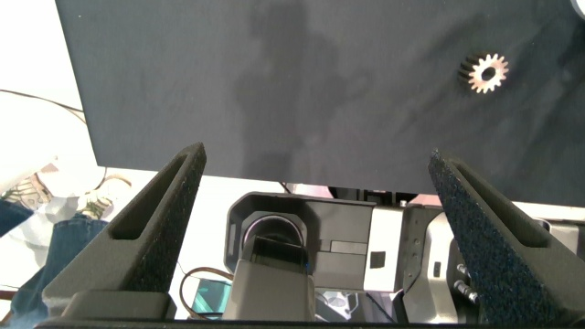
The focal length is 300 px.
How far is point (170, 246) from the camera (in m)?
0.09
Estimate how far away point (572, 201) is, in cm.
42.9
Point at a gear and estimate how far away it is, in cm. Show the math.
Pixel: (482, 71)
Edges: (483, 54), (483, 91)
Apparent size = 91 - 54 = 37 px
Real size ≈ 4.0 cm
Distance from the camera = focal length × real size / apparent size = 300 × 4.0 / 37 = 32.4 cm
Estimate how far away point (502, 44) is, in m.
0.33
